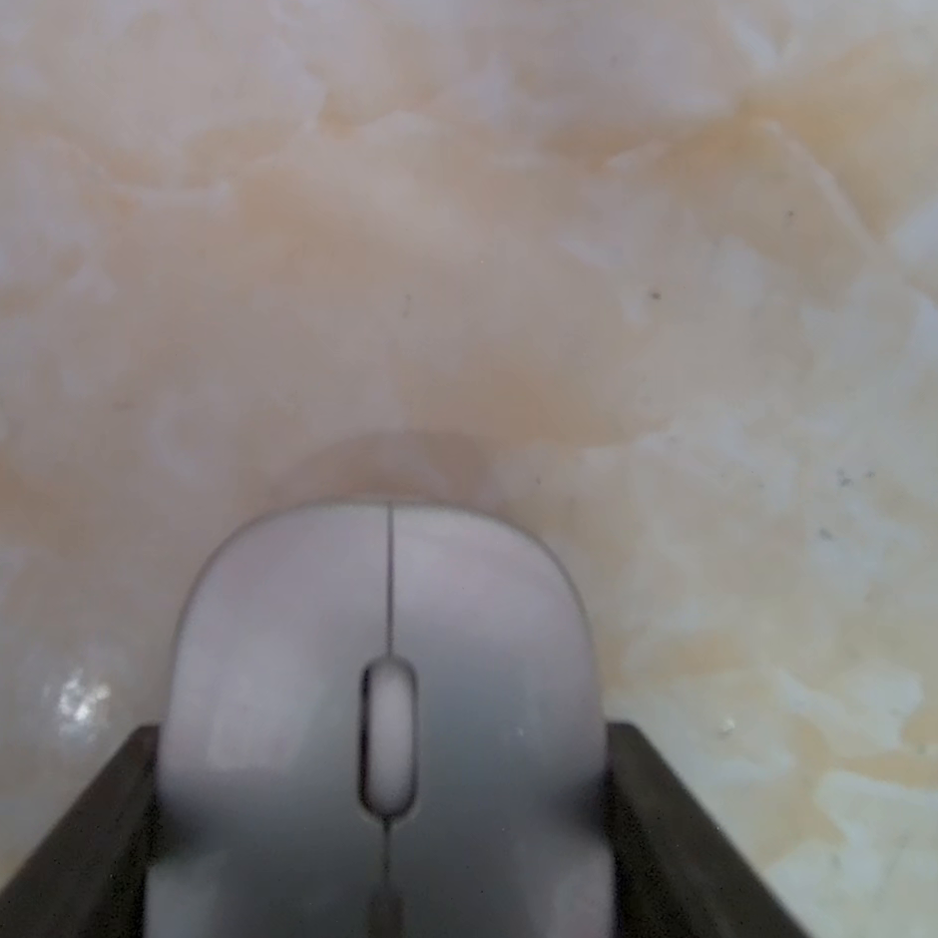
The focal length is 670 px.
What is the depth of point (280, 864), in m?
0.075
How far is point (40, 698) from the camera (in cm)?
10.2
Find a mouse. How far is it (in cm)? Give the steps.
Position in the image: (382, 845)
Opposite edges: (157, 747), (606, 747)
Span in pixels = 606 − 157 = 449 px
Actual span ≈ 5.4 cm
Distance from the camera = focal length × actual span / span in pixels = 670 × 5.4 / 449 = 8.1 cm
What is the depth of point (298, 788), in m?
0.076
